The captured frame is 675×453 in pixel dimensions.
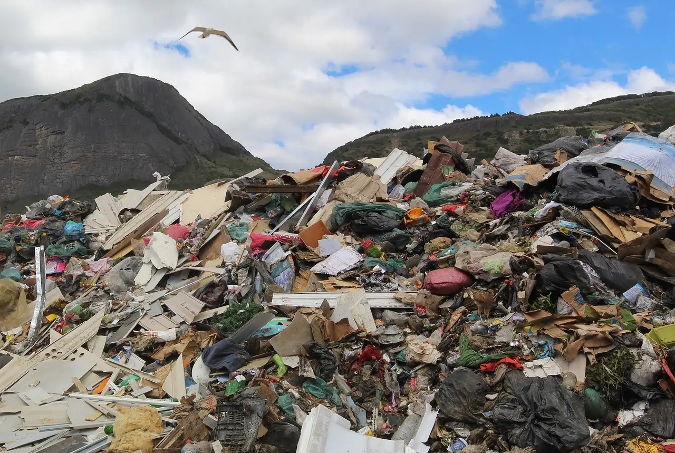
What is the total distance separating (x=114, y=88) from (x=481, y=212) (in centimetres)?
6296

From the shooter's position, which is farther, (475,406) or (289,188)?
(289,188)

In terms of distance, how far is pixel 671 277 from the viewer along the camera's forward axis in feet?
15.1

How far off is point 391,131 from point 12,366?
39.1 m

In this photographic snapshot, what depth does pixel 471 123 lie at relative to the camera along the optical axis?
37312 mm

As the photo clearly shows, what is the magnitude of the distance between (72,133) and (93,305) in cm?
5487

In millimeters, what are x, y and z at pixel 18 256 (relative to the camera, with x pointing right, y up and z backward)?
(-6376, -600, -8750)

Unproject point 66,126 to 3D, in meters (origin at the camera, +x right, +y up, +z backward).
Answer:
(-32.45, 11.92, -52.41)

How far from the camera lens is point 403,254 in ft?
22.1

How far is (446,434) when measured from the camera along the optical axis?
3684 millimetres

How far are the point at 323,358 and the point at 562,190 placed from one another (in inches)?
159

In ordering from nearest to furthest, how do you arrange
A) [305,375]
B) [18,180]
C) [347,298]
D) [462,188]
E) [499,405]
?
[499,405], [305,375], [347,298], [462,188], [18,180]

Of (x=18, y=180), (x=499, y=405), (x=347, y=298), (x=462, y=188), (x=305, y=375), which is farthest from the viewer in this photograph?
(x=18, y=180)

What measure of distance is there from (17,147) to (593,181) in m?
61.2

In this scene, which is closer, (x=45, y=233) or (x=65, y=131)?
(x=45, y=233)

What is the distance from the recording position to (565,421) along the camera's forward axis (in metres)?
3.22

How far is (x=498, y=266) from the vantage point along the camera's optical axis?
5008mm

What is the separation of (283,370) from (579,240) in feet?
12.7

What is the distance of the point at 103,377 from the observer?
4.97 meters

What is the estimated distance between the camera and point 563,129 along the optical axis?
29406 mm

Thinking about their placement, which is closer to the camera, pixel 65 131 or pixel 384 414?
pixel 384 414

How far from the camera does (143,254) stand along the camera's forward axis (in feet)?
25.5

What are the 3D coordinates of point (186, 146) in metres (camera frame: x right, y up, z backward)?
(-19.04, 10.13, -55.41)
